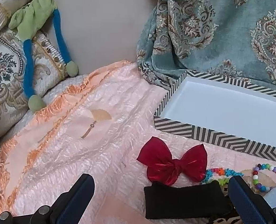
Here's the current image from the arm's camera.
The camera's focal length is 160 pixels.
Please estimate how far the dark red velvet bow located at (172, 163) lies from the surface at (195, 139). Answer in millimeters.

about 88 mm

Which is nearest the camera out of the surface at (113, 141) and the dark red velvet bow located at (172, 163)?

the dark red velvet bow located at (172, 163)

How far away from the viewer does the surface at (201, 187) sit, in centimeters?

about 18.0 cm

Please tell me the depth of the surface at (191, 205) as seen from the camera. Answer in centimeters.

about 16.5 cm

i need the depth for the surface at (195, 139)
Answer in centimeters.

about 29.2 cm

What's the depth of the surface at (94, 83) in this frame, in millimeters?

about 560 mm

